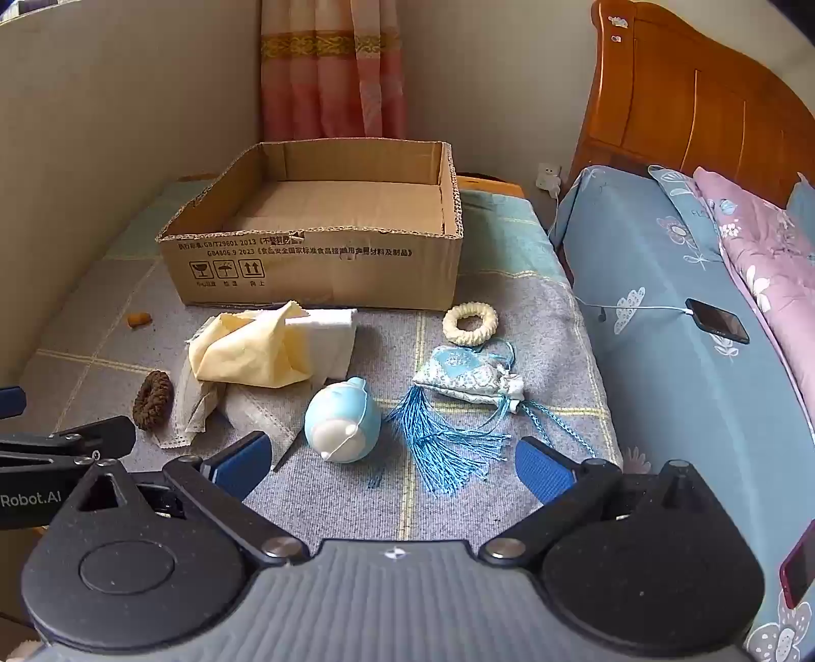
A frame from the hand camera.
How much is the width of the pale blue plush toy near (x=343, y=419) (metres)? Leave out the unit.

0.045

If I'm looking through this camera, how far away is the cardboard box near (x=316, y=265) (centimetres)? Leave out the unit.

28.2

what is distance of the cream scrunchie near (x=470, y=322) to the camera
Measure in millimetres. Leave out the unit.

316

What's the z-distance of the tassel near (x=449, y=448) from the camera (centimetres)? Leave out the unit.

23.9

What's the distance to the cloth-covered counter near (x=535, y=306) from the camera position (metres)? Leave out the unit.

0.326

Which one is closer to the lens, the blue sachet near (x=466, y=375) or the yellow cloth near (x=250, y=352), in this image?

yellow cloth

